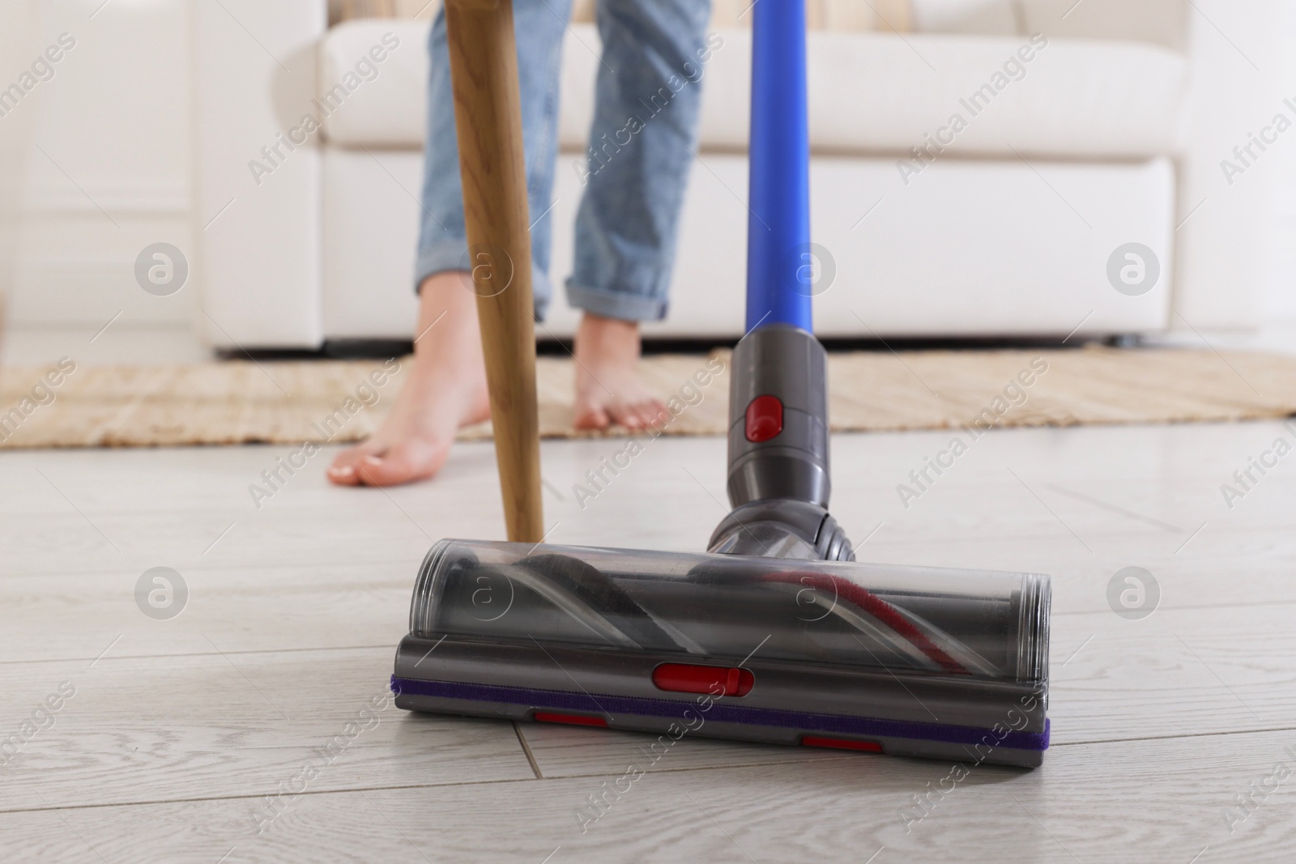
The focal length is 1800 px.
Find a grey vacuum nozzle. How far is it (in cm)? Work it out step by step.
Position in the image: (781, 451)
Endpoints: (778, 324), (783, 557)
Apparent size = √((783 − 778)² + (557 − 324)²) = 233 px
Actual size ≈ 11.0 cm
Distance from the camera = focal length × actual size ÷ apparent size = 1800 × 11.0 ÷ 233 = 85.0 cm
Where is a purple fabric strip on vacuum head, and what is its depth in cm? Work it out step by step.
Position in the image: (729, 712)
Endpoints: (392, 686), (1045, 742)
Apparent size = √((1045 − 392)² + (742 − 686)²) = 655 px
Actual size ≈ 25.4 cm
Distance from the camera = focal length × actual size ÷ apparent size = 1800 × 25.4 ÷ 655 = 69.8 cm
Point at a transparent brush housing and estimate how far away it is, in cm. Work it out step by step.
Position in the image: (742, 608)
Endpoints: (420, 587), (1047, 628)
Apparent size = √((1047 − 420)² + (628 − 587)²) = 628 px
Actual size ≈ 24.5 cm
Distance from the camera = focal length × actual size ÷ apparent size = 1800 × 24.5 ÷ 628 = 70.2 cm
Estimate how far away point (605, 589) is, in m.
0.716
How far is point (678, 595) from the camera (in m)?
0.706
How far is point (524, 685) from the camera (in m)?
0.710
